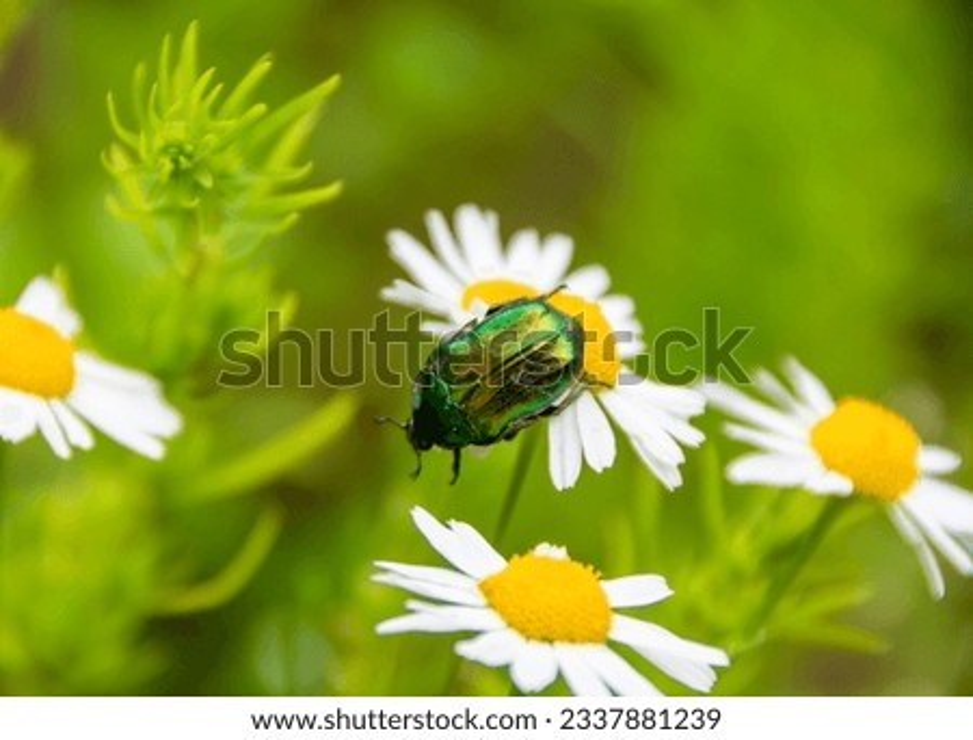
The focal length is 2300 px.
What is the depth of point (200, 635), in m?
0.229
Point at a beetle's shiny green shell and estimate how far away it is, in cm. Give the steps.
Position in the image: (496, 375)
Endpoints: (409, 433), (578, 323)
Span in pixels = √((578 − 409)² + (433 − 323)²) = 202 px
True span ≈ 1.6 cm
Depth = focal length × true span ÷ span in pixels = 2300 × 1.6 ÷ 202 = 18.2 cm
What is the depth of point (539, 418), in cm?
17.9
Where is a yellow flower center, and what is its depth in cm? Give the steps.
Position in the image: (569, 306)
Endpoints: (483, 280), (619, 358)
Span in pixels = √((619 − 483)² + (358 − 280)²) = 157 px
True span ≈ 1.3 cm
Depth = focal length × true span ÷ span in pixels = 2300 × 1.3 ÷ 157 = 19.0 cm
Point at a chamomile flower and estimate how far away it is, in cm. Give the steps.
Position in the image: (543, 615)
Endpoints: (379, 563), (725, 663)
Span in pixels = √((725 − 379)² + (663 − 563)²) = 360 px
True span ≈ 2.6 cm
Depth = focal length × true span ÷ span in pixels = 2300 × 2.6 ÷ 360 = 16.6 cm
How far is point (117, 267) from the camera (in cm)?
24.2
